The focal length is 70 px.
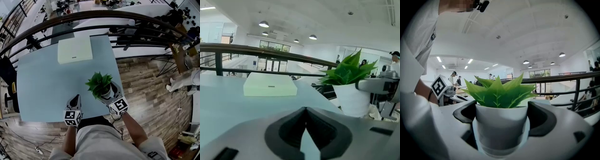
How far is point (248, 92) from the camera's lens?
1.167ft

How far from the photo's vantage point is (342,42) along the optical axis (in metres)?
3.50

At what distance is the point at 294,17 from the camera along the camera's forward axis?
3.75m

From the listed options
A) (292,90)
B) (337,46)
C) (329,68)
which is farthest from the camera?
(337,46)

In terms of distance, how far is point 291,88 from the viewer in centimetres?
45.5

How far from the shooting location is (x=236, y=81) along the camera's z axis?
45.2 centimetres

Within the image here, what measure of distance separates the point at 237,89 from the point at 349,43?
4.62 m

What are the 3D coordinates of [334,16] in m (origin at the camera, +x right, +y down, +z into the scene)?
(1.835, -3.408, 2.778)

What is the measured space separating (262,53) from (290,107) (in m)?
0.53

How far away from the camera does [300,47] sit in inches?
301.18

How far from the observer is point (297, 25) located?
4.75 metres

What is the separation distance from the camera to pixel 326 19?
3260mm

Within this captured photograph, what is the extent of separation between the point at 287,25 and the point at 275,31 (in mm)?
1120

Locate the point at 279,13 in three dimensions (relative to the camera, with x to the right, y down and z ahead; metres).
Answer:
(-1.368, -4.216, 3.402)

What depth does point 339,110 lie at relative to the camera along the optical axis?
0.41m

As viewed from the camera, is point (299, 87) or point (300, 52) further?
point (300, 52)

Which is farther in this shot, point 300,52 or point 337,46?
point 300,52

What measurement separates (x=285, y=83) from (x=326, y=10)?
4275mm

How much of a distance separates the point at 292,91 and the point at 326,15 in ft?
15.24

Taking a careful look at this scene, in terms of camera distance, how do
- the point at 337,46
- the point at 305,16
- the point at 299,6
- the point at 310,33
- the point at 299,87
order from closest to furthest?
the point at 299,87 → the point at 299,6 → the point at 305,16 → the point at 337,46 → the point at 310,33

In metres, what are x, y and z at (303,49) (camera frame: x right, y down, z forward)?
(0.331, -3.378, 7.630)

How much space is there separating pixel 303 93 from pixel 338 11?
4210mm
